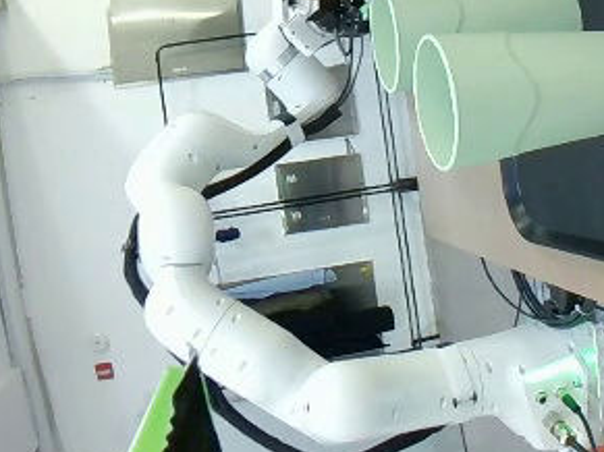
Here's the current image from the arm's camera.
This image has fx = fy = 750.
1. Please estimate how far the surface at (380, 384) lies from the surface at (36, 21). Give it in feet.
13
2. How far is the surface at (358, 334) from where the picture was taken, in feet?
13
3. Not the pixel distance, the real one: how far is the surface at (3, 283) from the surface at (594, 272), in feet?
13
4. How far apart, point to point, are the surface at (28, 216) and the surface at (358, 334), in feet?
7
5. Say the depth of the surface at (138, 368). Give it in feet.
14
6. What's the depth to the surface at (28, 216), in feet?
14
